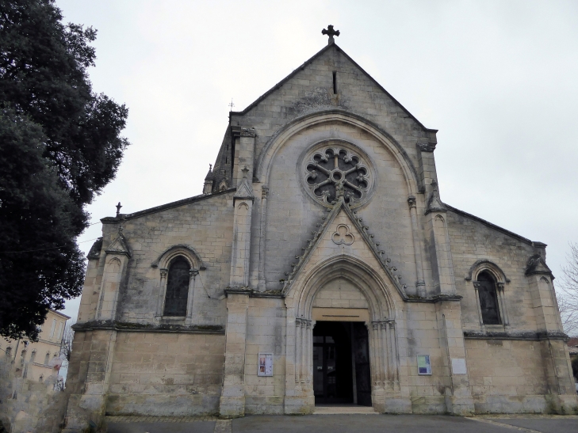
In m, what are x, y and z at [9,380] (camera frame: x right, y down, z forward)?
(-6.15, 3.61, 9.19)

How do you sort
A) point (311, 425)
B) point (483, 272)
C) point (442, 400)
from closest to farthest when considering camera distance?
point (311, 425) → point (442, 400) → point (483, 272)

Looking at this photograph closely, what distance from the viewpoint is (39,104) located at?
15.2 m

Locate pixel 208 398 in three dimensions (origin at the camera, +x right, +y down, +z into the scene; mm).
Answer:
(-2689, 6062, 13894)

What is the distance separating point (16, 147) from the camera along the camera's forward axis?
12398 millimetres

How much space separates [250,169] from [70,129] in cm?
728

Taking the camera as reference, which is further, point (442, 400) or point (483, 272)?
point (483, 272)

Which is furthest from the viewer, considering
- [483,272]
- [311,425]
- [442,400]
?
[483,272]

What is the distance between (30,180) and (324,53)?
42.7 feet

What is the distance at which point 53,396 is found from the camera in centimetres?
940

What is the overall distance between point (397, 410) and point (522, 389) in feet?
17.1

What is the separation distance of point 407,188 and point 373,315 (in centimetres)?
561

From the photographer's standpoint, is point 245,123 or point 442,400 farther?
point 245,123

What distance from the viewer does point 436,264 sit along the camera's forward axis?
15.9 metres

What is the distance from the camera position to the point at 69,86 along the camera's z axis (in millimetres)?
15398

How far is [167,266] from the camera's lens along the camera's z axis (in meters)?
15.4

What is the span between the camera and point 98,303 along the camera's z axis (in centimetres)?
1401

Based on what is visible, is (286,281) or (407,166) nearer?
(286,281)

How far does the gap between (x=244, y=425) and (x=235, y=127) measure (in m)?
10.9

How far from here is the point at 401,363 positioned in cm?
1464

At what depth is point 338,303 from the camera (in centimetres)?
1575

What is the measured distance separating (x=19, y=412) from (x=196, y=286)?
7.43 meters

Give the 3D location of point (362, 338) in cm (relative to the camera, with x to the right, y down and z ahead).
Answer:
(289, 478, 1636)
